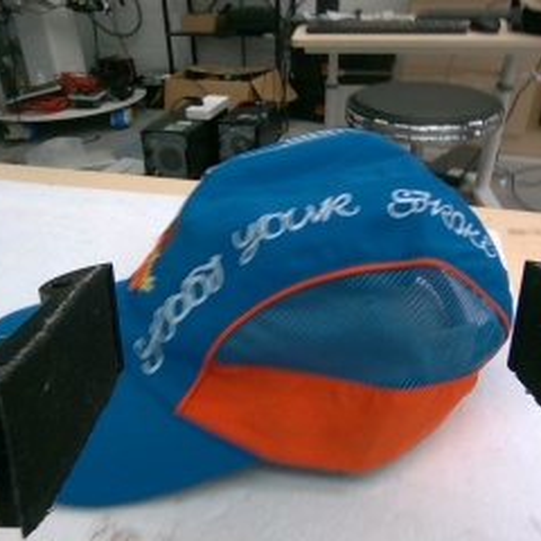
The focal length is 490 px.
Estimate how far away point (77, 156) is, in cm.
244.4
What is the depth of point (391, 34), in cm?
127.9
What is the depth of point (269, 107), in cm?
185.5
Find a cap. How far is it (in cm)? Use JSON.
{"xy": [314, 300], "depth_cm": 17.8}
